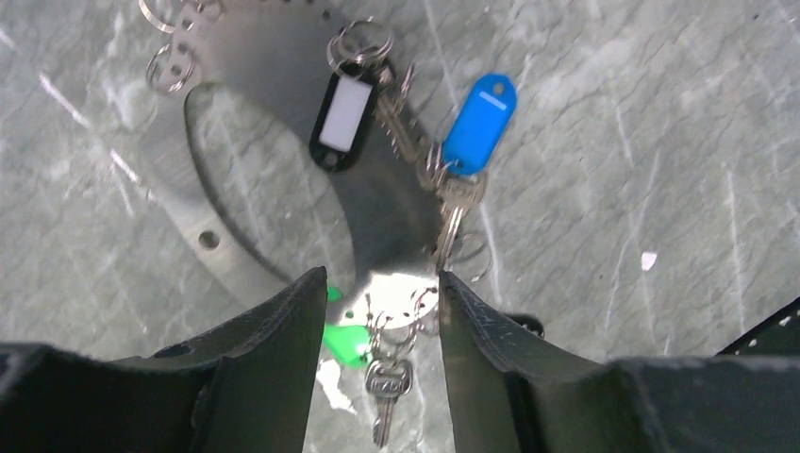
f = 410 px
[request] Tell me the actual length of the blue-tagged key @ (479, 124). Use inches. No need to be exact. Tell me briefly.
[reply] At full length, the blue-tagged key @ (479, 124) measures close to 2 in.
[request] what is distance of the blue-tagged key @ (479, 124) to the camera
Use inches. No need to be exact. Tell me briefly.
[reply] In camera coordinates, the blue-tagged key @ (479, 124) has a depth of 7 in.
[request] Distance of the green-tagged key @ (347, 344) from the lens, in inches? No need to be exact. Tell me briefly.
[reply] Looking through the camera, the green-tagged key @ (347, 344) is about 8 in away.
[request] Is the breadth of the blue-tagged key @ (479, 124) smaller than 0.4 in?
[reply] nope
